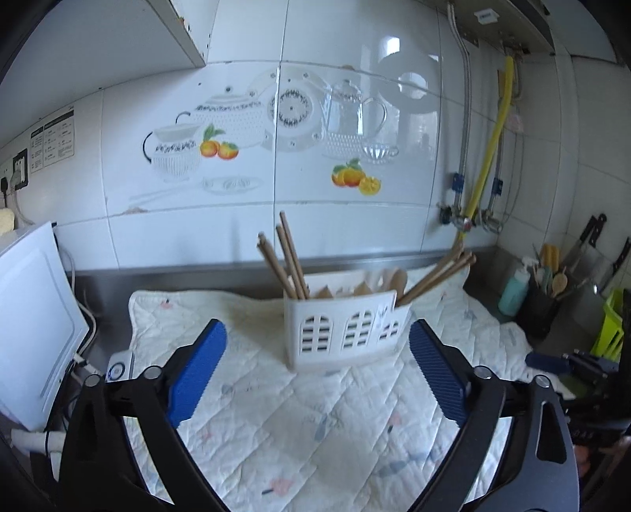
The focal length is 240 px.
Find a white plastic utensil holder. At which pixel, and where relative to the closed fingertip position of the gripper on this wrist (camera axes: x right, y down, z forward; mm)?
(343,327), offset (36, 65, 192)

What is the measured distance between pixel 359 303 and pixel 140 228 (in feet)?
1.307

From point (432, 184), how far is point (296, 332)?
0.410 metres

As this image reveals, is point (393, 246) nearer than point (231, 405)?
No

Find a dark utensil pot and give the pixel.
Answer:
[540, 311]

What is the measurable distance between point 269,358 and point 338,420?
0.154 metres

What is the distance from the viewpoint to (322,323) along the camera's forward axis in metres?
0.312

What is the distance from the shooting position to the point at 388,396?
309 millimetres

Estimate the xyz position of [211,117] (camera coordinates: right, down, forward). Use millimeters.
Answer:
(-170, -219, 318)

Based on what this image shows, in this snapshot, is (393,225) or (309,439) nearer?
(309,439)

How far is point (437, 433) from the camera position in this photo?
238 mm

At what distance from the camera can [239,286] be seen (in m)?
0.428

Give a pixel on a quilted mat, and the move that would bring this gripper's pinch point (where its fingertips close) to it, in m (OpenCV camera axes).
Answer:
(300, 414), offset (-0.024, 0.182, 0.148)

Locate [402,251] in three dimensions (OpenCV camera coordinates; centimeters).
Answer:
(19.1, -0.8, 52.4)

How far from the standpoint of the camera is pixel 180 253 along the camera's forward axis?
0.399 metres

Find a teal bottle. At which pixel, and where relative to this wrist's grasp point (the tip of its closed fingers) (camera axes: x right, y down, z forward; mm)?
[513,287], offset (503, 51, 342)

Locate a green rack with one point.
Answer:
(609, 327)

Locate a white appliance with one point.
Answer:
[32,315]

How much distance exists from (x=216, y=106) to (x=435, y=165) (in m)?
0.440

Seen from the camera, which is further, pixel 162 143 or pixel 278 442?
pixel 162 143

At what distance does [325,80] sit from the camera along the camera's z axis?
13.22 inches

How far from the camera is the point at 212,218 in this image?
0.391 metres

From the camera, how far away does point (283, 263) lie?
45.3cm
